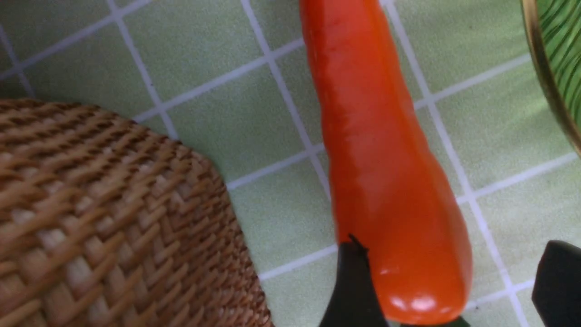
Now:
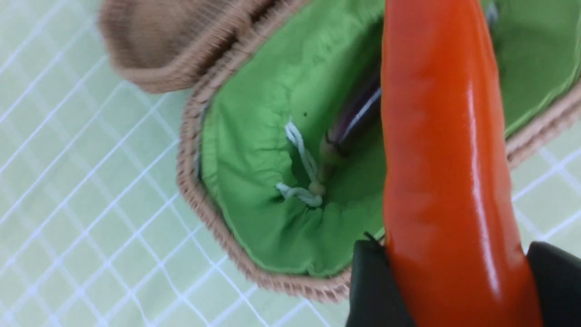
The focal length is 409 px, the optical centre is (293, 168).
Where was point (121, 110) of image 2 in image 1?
out of view
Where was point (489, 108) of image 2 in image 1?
moved
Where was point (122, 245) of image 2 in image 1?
out of view
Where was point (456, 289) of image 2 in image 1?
moved
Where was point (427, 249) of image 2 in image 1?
moved
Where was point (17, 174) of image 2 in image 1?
out of view
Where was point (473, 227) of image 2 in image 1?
moved
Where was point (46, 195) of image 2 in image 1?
out of view
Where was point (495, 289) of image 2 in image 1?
moved
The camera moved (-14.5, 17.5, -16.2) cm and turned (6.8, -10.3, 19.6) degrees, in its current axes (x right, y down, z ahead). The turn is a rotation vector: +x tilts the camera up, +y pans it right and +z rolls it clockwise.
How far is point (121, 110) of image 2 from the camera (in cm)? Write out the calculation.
Same point in image 1: out of view, so can't triangulate
Estimated depth ≈ 40.3 cm
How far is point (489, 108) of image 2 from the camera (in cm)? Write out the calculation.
Same point in image 1: it moved, so can't triangulate
Estimated depth ≈ 10.4 cm
